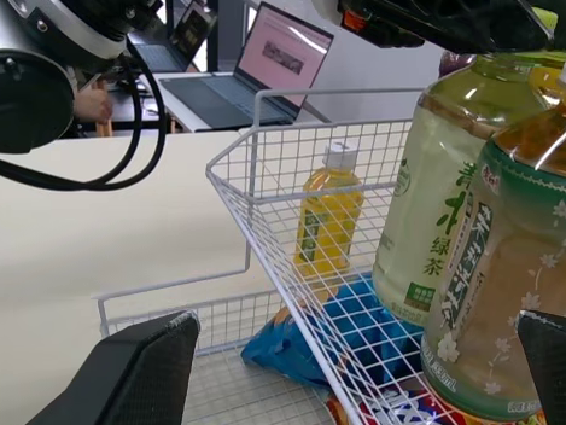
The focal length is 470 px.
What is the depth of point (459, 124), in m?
0.19
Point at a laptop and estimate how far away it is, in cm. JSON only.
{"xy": [286, 50], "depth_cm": 115.1}
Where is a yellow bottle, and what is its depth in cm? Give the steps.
Position in the image: (328, 214)
Edges: (300, 209), (357, 216)
Size in the image = √((357 − 300)² + (216 − 209)²) = 57 px
Real size ≈ 5.3 cm
Distance from the camera = focal length × real size / size in the image = 470 × 5.3 / 57 = 43.7 cm
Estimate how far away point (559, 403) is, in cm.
8.6
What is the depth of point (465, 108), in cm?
18.9
